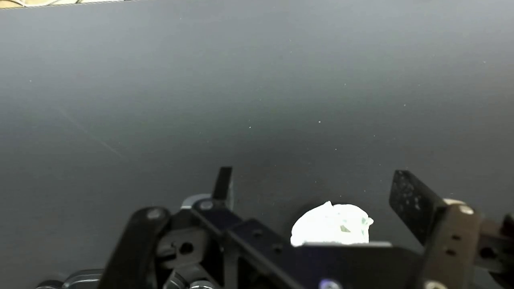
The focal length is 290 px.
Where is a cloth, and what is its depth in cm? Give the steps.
Position in the image: (331, 225)
Edges: (293, 224), (373, 221)
Span in the image = √((373 - 293)² + (224 - 221)²) = 80 px
True span ≈ 14.3 cm
Depth = focal length × true span / span in the image = 290 × 14.3 / 80 = 51.8 cm
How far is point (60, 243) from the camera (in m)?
0.597
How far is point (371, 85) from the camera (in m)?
0.489
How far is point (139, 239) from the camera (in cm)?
9.3
